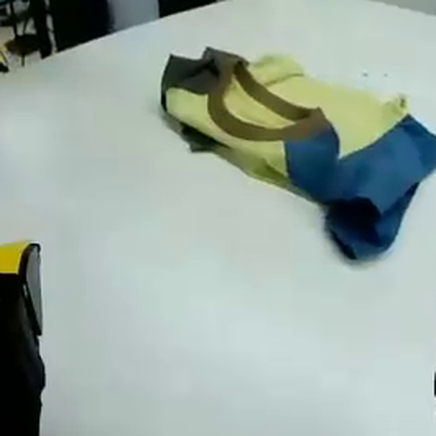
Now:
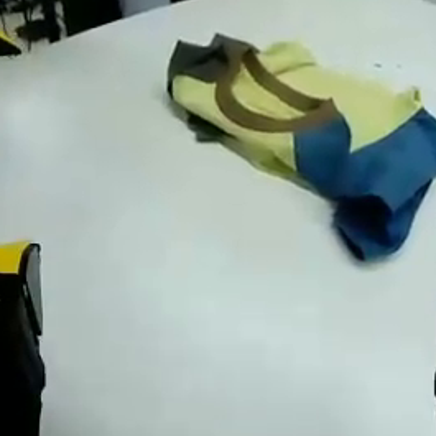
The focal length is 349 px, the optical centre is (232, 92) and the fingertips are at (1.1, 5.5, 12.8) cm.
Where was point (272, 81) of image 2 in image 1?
[262, 92]
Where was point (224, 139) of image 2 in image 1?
[217, 148]
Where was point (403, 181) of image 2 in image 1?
[391, 185]
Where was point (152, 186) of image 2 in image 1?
[148, 195]
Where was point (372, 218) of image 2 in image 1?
[362, 219]
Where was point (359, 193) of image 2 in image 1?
[348, 196]
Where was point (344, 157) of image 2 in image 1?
[333, 164]
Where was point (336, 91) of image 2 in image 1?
[324, 100]
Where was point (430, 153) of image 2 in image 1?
[416, 158]
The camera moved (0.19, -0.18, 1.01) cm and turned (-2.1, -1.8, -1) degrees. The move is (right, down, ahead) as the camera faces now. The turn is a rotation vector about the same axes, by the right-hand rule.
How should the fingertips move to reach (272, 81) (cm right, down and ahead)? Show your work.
In image 1: (262, 92)
Lens distortion: small
Without the rotation = (262, 92) rotated by (2.1, 1.8, 1) degrees = (273, 80)
Shift in x = 273 - 272 = 1 px, too small to triangulate
Depth ≈ 36.2 cm
Right of the camera = (x - centre x) * depth / focal length = (272 - 232) * 36.2 / 349 = 4.1 cm
Down from the camera = (y - centre y) * depth / focal length = (81 - 92) * 36.2 / 349 = -1.1 cm
From the fingertips = (right, down, depth) - fingertips = (4.1, -1.1, 36.2) - (1.1, 5.5, 12.8) = (3.0, -6.6, 23.4) cm
Is that point where the fingertips would close? no
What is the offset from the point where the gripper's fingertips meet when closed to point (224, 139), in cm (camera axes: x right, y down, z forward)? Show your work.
In image 1: (217, 148)
Lens distortion: small
Without the rotation = (217, 148) rotated by (2.1, 1.8, 1) degrees = (227, 135)
Shift in y = 135 - 139 = -4 px, too small to triangulate
Depth ≈ 33.9 cm
Right of the camera = (x - centre x) * depth / focal length = (224 - 232) * 33.9 / 349 = -0.8 cm
Down from the camera = (y - centre y) * depth / focal length = (139 - 92) * 33.9 / 349 = 4.6 cm
From the fingertips = (right, down, depth) - fingertips = (-0.8, 4.6, 33.9) - (1.1, 5.5, 12.8) = (-1.9, -0.9, 21.1) cm
Is that point where the fingertips would close? no
